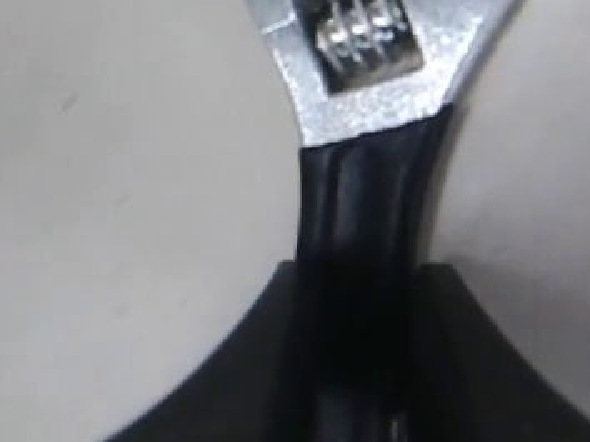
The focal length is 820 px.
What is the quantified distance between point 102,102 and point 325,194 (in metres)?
0.05

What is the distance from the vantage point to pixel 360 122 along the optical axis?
0.11 meters

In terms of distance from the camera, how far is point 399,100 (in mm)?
108

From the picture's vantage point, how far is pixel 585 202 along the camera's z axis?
0.11 metres

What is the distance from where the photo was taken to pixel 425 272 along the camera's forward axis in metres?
0.11

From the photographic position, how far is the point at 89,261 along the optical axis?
0.14m

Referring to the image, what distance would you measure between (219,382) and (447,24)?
53mm

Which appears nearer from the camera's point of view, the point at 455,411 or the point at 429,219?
the point at 455,411

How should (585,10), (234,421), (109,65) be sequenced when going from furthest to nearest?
(109,65)
(585,10)
(234,421)

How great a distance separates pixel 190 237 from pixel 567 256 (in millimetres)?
58

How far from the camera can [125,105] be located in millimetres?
135

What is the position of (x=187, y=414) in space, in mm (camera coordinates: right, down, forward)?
(-10, 17, 79)

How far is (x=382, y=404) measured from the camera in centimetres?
11.8

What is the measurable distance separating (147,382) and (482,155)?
0.221 ft

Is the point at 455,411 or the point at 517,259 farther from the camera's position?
the point at 517,259

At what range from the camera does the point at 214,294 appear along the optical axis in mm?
133

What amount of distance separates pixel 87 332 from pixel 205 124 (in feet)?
0.14

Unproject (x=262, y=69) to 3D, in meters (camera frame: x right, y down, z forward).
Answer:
(-0.005, -0.023, 0.123)

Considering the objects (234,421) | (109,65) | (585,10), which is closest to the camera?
(234,421)

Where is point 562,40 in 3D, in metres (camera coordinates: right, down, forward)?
(0.035, -0.024, 0.105)

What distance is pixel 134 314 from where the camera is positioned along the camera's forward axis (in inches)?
5.54

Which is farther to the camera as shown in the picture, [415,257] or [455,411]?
[415,257]

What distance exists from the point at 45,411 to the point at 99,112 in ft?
0.18
